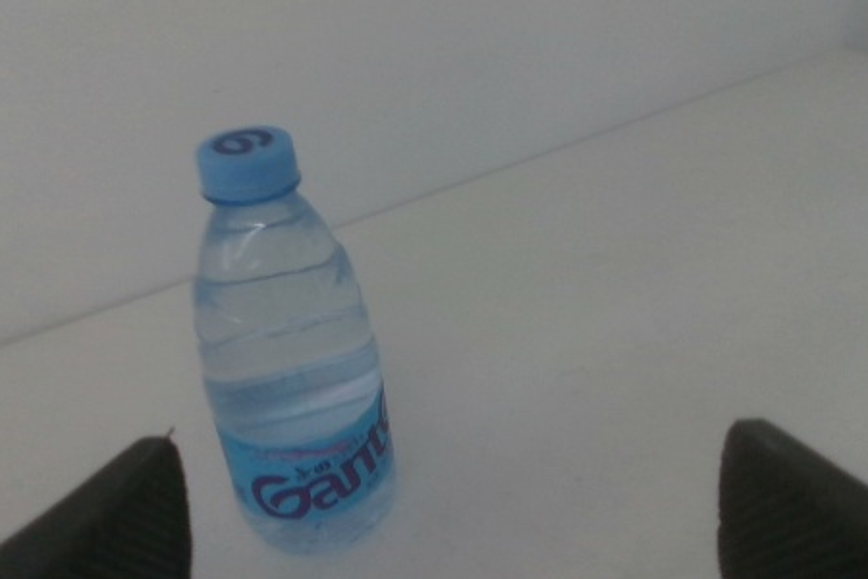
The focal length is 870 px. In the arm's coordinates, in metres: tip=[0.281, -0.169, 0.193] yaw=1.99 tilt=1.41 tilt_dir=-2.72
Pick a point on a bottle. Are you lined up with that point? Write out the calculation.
Bottle: at (290, 352)
Spot straight below the gripper: below the image
Error right in the image ≈ -0.054 m
Error up in the image ≈ 0.153 m
Image right, in the arm's axes = (cos(yaw), sin(yaw)) = (cos(1.99), sin(1.99)) = (-0.407, 0.913)
Image up, in the arm's axes = (-sin(yaw), cos(yaw)) = (-0.913, -0.407)
Move = error right × image right + error up × image up = -0.054 × (-0.407, 0.913) + 0.153 × (-0.913, -0.407) = (-0.118, -0.112) m
Goal = tip + move = (0.281, -0.169) + (-0.118, -0.112) = (0.163, -0.281) m
Distance to move = √((-0.118)² + (-0.112)²) = 0.163 m
Lined up (within 0.02 m)? 0.163 ≥ 0.02, so no
